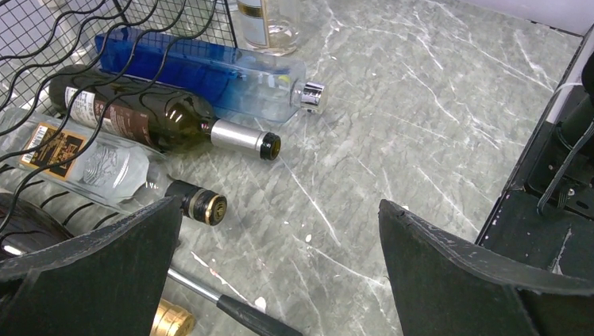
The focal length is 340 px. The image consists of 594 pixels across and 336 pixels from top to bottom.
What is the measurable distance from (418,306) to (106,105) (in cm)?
36.6

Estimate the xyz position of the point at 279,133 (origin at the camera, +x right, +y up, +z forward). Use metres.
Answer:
(-0.022, 0.043, 0.430)

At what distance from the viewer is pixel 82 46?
0.46m

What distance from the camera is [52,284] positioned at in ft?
0.23

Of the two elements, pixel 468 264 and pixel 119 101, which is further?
pixel 119 101

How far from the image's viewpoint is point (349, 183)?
0.38m

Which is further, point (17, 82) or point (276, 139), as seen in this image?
point (17, 82)

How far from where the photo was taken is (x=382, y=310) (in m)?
0.31

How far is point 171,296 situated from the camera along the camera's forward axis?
32.0 centimetres

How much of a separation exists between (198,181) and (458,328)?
349 millimetres

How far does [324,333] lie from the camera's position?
29.7cm

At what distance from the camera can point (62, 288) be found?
72mm

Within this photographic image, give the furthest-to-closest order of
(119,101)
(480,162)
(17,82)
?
(17,82)
(480,162)
(119,101)

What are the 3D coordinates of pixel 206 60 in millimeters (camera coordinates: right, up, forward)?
(-104, 124, 394)

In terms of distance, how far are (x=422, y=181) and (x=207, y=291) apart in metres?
0.25

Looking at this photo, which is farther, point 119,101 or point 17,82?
point 17,82

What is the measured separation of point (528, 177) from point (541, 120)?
10.6 centimetres

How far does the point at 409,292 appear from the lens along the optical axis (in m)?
0.11

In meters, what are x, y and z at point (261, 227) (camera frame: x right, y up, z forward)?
(-0.037, -0.062, 0.357)

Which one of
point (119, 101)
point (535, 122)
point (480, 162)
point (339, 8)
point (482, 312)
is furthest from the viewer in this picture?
point (339, 8)

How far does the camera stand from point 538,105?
0.44 m

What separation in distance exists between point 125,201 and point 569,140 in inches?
18.58

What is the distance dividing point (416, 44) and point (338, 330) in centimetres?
42.8
